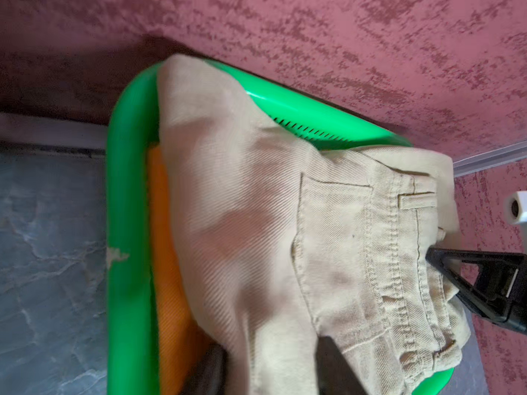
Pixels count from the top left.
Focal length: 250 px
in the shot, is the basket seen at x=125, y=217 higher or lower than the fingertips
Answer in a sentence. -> The basket seen at x=125, y=217 is higher in the shot.
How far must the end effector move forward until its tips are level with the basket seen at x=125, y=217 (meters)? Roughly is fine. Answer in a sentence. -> In the pointing direction, the distance still to close between the jaws and the basket seen at x=125, y=217 is 0.04 meters.
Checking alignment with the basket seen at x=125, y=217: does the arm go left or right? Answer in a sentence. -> To center on the basket seen at x=125, y=217, the arm must translate left.
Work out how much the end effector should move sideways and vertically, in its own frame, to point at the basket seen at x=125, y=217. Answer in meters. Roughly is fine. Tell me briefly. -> Shift 0.07 meters to the left and 0.03 meters up.
